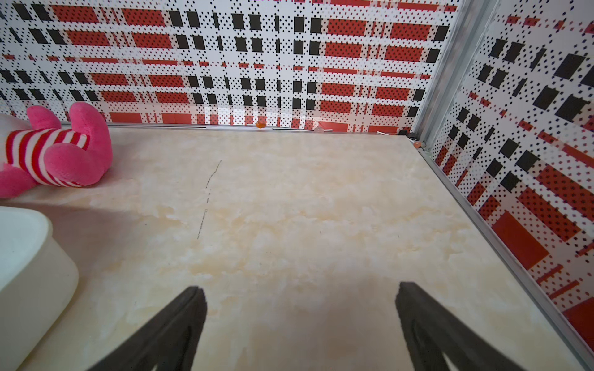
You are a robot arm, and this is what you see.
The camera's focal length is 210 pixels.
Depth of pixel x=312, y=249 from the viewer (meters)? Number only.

0.239

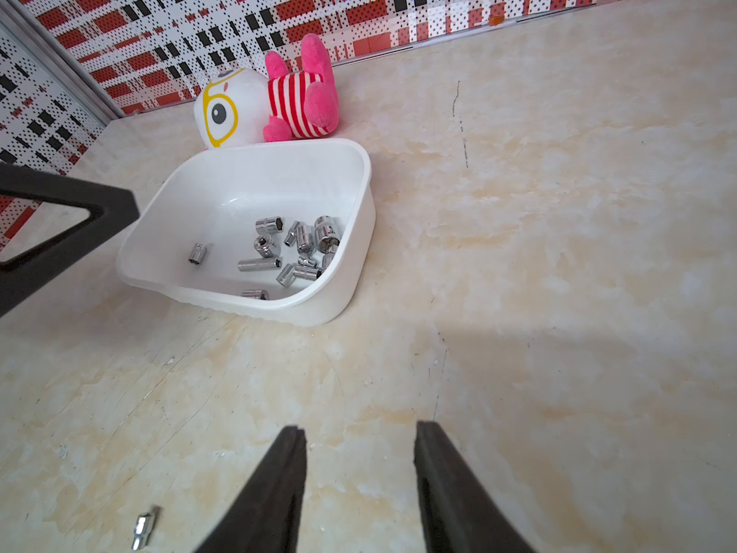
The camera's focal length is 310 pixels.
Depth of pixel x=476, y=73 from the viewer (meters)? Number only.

0.398

